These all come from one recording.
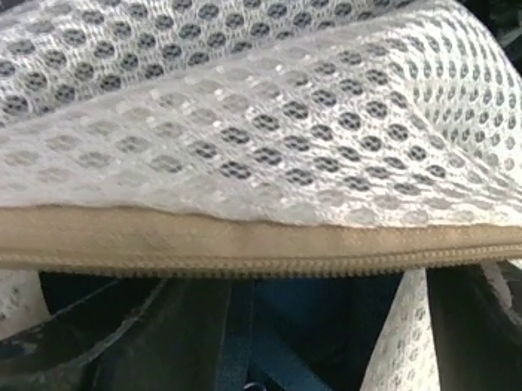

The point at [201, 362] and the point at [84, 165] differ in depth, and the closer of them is the point at [84, 165].
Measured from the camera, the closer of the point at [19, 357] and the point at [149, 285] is the point at [19, 357].
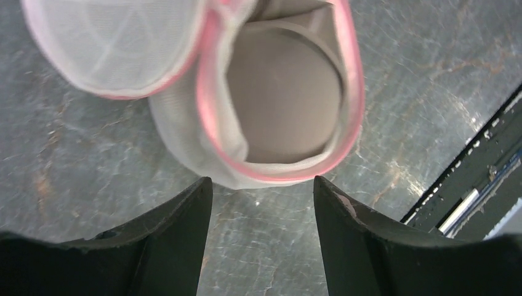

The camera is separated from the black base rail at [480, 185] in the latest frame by 335 mm.
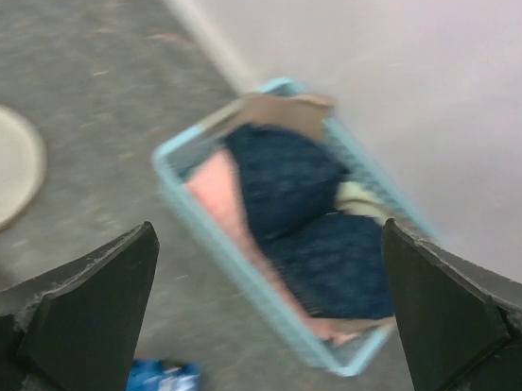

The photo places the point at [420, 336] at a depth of 111 mm.
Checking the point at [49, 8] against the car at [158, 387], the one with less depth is the car at [158, 387].
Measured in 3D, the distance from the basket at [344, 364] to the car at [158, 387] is 176 mm.
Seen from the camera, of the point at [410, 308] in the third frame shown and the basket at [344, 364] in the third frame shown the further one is the basket at [344, 364] in the third frame shown.
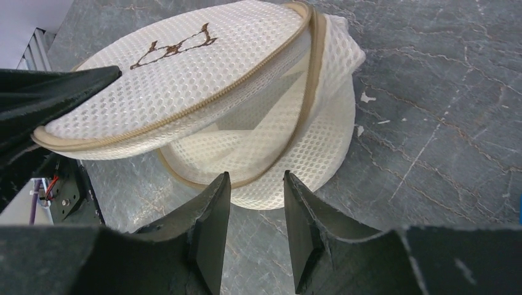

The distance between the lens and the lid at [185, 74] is 137 mm.
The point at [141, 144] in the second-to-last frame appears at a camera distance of 511 mm.
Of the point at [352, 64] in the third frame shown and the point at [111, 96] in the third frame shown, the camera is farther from the point at [111, 96] in the third frame shown.
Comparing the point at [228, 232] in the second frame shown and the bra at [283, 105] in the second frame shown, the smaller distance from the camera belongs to the bra at [283, 105] in the second frame shown.
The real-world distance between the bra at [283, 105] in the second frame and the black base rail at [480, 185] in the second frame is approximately 300 mm.
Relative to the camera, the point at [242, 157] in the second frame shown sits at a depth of 203 mm.
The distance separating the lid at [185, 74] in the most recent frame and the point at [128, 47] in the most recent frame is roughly 65 mm.
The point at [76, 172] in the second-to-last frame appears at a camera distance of 471 mm.
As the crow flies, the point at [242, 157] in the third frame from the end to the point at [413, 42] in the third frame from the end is 223 mm.
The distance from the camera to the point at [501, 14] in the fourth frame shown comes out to 163 mm.
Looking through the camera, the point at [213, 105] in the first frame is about 101 mm away.
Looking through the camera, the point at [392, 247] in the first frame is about 94 mm away.
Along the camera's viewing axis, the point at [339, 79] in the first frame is 104 mm out.
